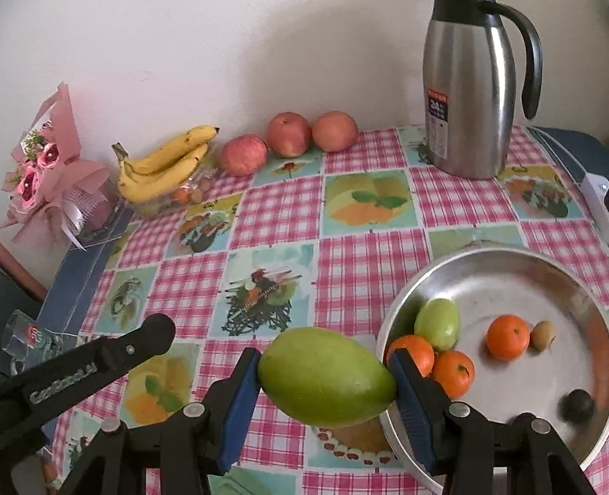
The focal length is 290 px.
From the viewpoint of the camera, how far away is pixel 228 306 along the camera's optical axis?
318mm

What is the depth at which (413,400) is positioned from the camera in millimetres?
79

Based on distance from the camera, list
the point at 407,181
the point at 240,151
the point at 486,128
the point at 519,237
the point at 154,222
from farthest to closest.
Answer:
the point at 154,222 > the point at 240,151 > the point at 407,181 > the point at 486,128 > the point at 519,237

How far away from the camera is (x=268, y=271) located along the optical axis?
1.096 feet

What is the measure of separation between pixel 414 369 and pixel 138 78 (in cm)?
60.8

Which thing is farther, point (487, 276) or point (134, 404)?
point (134, 404)

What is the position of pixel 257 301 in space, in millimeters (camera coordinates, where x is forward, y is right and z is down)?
(311, -52, 58)

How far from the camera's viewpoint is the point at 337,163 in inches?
16.92

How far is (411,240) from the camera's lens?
0.30m

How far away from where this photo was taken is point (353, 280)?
293 millimetres

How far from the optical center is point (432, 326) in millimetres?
205

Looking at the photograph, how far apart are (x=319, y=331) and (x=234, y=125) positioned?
494mm

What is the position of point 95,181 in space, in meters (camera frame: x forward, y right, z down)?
(0.420, -0.381, -0.132)

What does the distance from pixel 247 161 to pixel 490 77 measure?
372 mm

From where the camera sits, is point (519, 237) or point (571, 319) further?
point (519, 237)

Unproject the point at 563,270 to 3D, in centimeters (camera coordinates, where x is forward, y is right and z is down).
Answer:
(19.3, 24.4, 1.3)

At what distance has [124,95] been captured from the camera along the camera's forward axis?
0.44m

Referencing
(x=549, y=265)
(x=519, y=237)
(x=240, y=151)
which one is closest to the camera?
(x=549, y=265)

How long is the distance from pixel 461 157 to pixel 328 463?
1.236ft

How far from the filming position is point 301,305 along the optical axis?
0.29 meters

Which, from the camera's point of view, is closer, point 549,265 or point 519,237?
point 549,265

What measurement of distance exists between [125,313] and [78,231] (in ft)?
0.79

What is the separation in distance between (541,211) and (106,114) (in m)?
0.78
